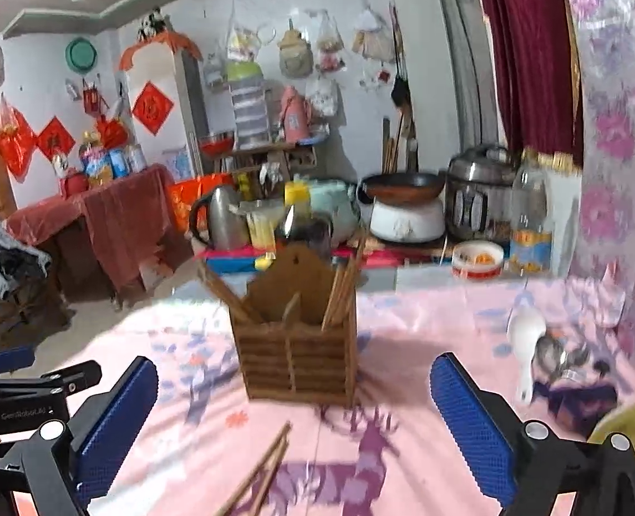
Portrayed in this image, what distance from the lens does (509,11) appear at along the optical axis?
718 mm

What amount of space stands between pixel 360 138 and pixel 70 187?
1.959 m

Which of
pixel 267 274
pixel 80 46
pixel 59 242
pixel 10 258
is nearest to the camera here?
pixel 267 274

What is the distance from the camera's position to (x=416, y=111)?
207.1 centimetres

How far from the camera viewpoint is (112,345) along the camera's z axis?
0.583 meters

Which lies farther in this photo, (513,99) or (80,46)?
(80,46)

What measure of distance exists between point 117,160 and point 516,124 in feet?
6.676

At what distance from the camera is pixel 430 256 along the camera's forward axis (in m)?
0.942

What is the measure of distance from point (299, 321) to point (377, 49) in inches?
90.91

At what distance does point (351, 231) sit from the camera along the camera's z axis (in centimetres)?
104.9

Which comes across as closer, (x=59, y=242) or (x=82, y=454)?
(x=82, y=454)

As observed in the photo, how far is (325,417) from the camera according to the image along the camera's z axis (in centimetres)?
38.9

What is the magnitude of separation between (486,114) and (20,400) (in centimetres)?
247.5

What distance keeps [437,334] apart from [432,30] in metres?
2.133

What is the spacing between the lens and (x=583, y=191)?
1.743ft

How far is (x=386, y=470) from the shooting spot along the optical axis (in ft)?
0.966

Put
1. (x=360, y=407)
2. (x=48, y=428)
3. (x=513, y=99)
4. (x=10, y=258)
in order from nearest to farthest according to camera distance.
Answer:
(x=48, y=428) < (x=360, y=407) < (x=513, y=99) < (x=10, y=258)

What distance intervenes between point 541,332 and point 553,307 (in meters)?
0.120

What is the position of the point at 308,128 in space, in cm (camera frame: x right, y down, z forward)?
(-5.1, -86.1, 215.8)

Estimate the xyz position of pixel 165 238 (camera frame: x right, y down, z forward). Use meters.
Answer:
(-1.040, -0.134, 2.180)

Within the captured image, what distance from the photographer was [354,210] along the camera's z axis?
1043 mm

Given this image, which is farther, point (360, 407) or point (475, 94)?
point (475, 94)

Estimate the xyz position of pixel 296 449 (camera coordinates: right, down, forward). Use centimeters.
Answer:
(-2.0, 21.4, 34.0)
